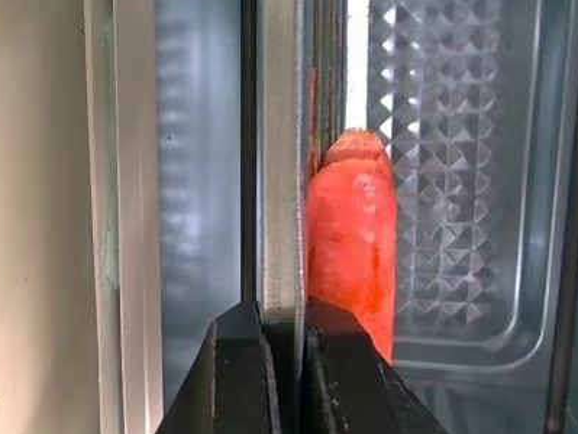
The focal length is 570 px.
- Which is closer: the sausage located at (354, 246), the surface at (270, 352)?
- the surface at (270, 352)
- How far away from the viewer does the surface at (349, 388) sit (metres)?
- 0.07 m
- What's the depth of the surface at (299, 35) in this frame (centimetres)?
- 8 cm
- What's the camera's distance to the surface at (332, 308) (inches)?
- 3 in
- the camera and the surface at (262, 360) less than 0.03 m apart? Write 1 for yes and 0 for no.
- 0
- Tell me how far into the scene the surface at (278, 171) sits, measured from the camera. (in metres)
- 0.08 m
